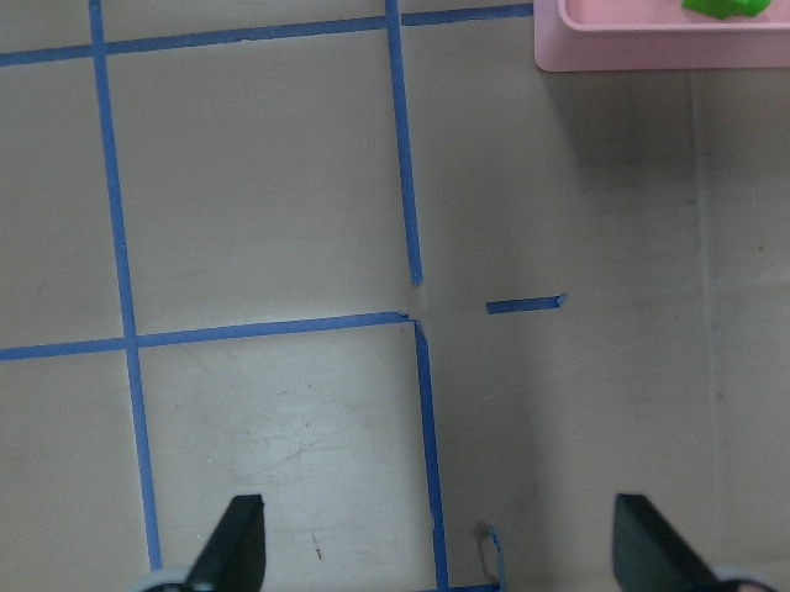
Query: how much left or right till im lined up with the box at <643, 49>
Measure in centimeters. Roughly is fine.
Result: Right by 16 centimeters
